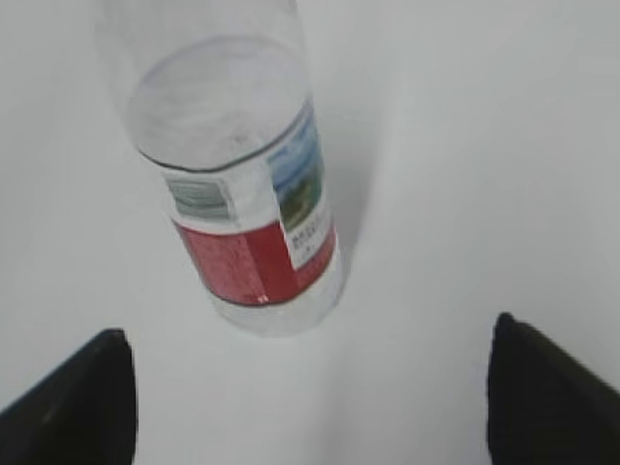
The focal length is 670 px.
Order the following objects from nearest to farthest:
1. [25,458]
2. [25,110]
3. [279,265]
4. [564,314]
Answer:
[25,458]
[279,265]
[564,314]
[25,110]

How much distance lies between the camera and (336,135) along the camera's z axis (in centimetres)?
38.2

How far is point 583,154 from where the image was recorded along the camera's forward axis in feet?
1.14

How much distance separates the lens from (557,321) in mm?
293

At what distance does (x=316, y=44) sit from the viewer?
435 millimetres

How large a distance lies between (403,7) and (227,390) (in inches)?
11.11

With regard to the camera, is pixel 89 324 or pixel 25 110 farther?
pixel 25 110

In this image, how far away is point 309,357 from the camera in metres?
0.30

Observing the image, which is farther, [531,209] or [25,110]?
[25,110]

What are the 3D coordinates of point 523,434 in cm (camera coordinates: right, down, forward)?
(3.4, 3.2, 10.9)

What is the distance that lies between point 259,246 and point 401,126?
16.8 cm

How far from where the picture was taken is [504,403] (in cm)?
11.7

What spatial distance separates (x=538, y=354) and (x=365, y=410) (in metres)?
0.19

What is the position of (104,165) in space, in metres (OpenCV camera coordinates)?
(-0.119, -0.039, 0.394)

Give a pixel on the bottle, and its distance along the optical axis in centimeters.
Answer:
(237, 168), 20.7 centimeters

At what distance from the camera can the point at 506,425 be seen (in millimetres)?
115

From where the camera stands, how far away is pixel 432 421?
0.904ft

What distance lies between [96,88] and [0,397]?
0.21 m
